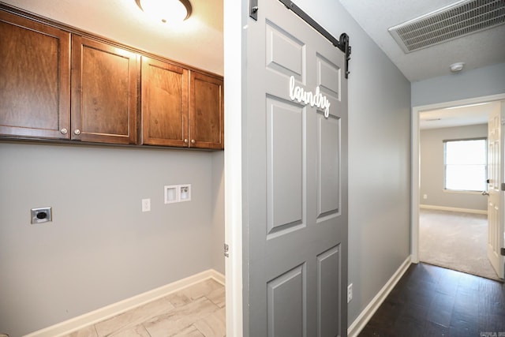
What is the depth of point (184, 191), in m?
2.641
